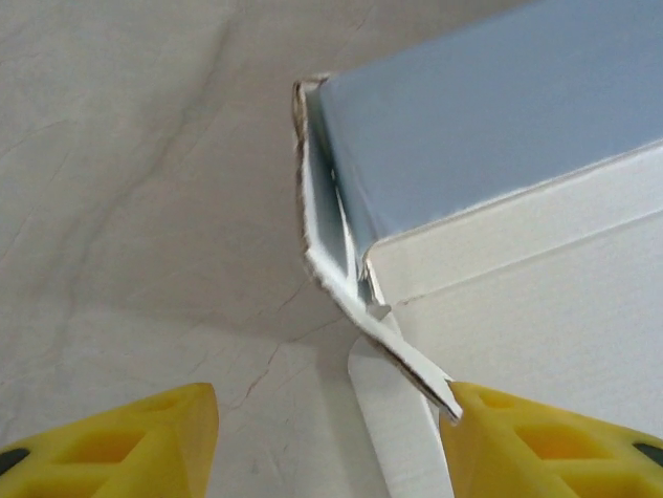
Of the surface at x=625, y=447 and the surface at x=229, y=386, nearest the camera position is the surface at x=625, y=447.
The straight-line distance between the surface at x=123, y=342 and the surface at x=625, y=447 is 20 cm.
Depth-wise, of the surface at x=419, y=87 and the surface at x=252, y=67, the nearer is the surface at x=419, y=87.
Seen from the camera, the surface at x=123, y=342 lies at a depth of 20 cm.
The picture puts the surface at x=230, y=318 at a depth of 20 cm.
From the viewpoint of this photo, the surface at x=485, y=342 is 18 cm away.
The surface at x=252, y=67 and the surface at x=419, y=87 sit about 18 cm from each other.
